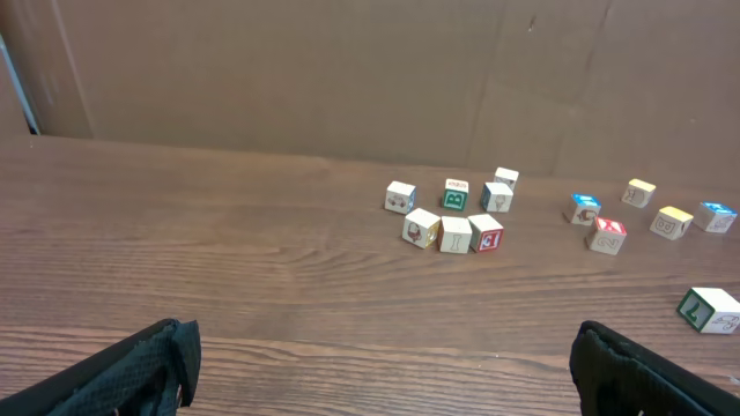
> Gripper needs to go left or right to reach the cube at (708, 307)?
To center on the cube at (708, 307), the arm must translate right.
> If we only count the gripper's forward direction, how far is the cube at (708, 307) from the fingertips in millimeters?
Along where the gripper points, the separation between its tips and the cube at (708, 307) is 191 mm.
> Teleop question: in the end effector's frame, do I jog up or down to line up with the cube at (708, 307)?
In the tool frame, pointing straight at the cube at (708, 307) requires the gripper to move down.
